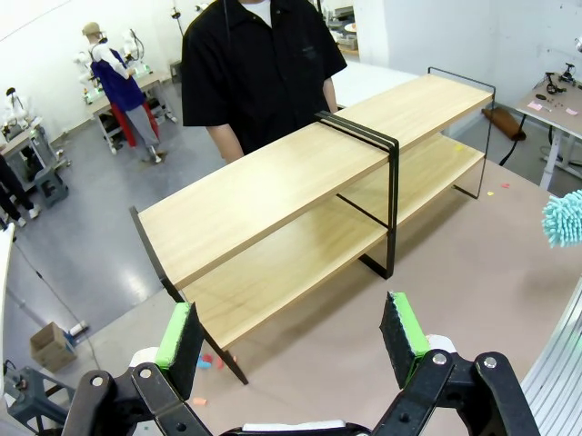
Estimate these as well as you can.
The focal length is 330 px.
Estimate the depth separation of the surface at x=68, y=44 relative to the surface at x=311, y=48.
250 cm
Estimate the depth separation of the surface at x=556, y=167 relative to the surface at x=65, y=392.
77 cm
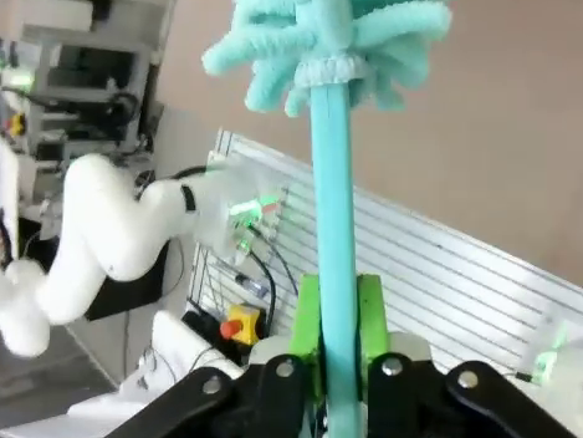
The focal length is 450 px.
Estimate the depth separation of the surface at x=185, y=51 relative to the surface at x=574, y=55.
44 cm
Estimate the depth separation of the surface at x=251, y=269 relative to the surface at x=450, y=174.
43 cm
